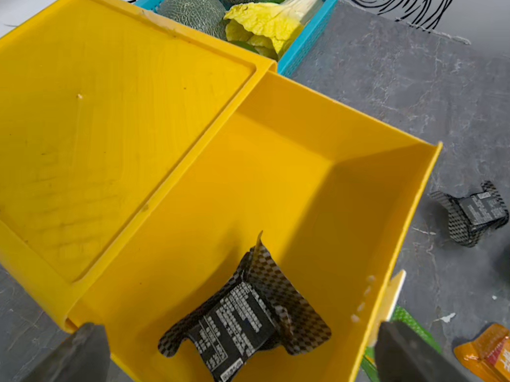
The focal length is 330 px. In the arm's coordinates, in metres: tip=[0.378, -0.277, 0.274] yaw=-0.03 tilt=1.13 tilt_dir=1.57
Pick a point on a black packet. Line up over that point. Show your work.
Black packet: pixel (244, 323)
Spot straight below the gripper: (250, 376)
Offset right in the image ≈ -0.003 m
Offset up in the image ≈ 0.022 m
Image right, in the arm's axes = (cos(yaw), sin(yaw)) = (cos(-0.03), sin(-0.03)) = (1.000, -0.030)
Image up, in the arm's axes = (-sin(yaw), cos(yaw)) = (0.030, 1.000)
Move = offset right × image right + offset up × image up = -0.003 × (1.000, -0.030) + 0.022 × (0.030, 1.000) = (-0.002, 0.022) m
Target = tip + move = (0.378, -0.277) + (-0.002, 0.022) = (0.376, -0.255) m
Distance to move = √((-0.002)² + 0.022²) = 0.022 m
Lined up before moving (within 0.02 m)? 0.022 ≥ 0.02, so no
